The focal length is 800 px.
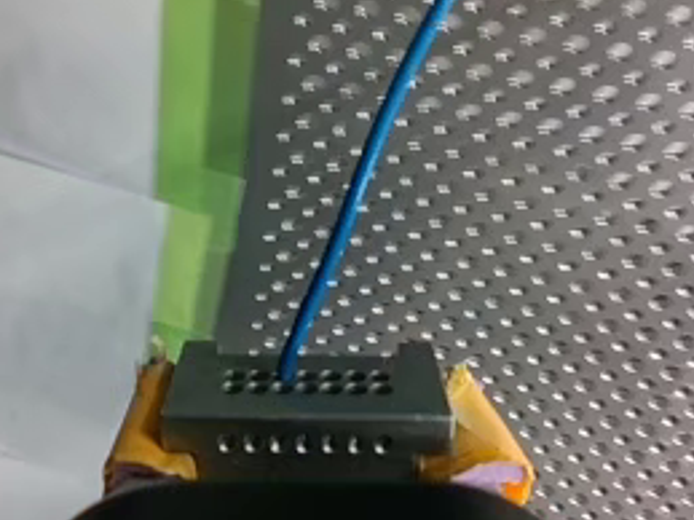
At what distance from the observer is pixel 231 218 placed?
0.456 meters

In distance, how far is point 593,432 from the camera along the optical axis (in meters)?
0.479

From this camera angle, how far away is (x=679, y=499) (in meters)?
0.489

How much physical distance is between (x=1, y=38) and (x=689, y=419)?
435mm

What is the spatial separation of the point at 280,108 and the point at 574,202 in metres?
0.159

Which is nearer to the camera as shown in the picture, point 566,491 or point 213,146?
point 213,146

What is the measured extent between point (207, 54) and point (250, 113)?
0.121ft

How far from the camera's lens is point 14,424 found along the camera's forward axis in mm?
565

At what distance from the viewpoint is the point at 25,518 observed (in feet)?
1.971

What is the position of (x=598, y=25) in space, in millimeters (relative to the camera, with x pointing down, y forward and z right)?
(-108, 385, 116)

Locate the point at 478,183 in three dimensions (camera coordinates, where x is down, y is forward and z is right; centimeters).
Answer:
(-3.9, 42.4, 6.8)

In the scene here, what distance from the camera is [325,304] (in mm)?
469

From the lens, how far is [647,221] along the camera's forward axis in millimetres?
424

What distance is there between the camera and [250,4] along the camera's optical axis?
15.88 inches

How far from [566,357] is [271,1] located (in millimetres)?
250

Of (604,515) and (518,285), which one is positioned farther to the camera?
(604,515)

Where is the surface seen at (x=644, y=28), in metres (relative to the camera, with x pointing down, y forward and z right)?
(-0.105, 0.381, 0.135)

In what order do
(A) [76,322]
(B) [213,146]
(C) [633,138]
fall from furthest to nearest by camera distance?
1. (A) [76,322]
2. (B) [213,146]
3. (C) [633,138]

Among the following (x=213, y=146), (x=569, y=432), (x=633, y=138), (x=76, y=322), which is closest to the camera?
(x=633, y=138)

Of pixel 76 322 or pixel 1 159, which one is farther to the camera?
pixel 76 322

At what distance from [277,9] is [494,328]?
0.208 m

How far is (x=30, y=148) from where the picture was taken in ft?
1.508

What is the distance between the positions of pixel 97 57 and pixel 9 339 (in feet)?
0.706
